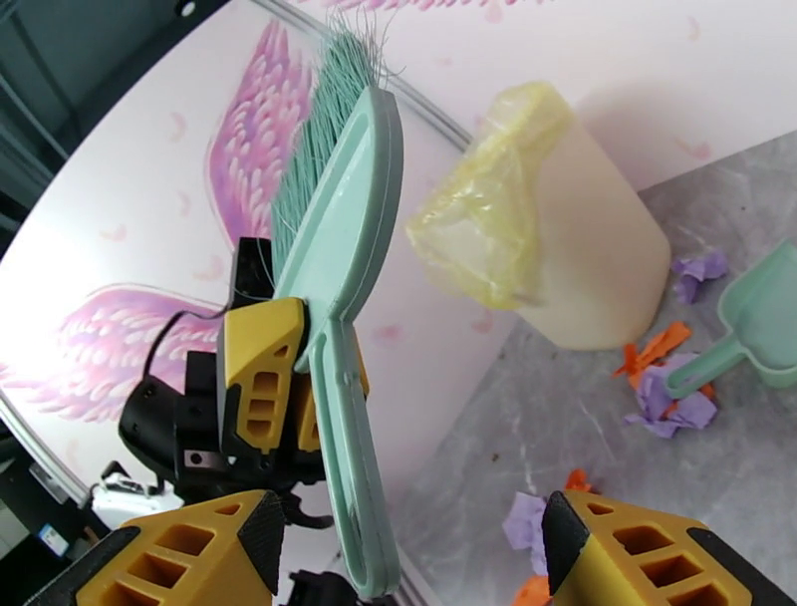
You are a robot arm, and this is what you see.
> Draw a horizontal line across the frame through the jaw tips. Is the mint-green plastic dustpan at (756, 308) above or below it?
above
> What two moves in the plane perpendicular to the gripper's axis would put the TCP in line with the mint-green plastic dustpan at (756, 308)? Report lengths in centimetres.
33.1 to the right / 5.4 down
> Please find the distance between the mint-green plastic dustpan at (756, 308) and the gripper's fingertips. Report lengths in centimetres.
39.1
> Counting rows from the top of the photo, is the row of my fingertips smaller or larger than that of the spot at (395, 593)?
smaller
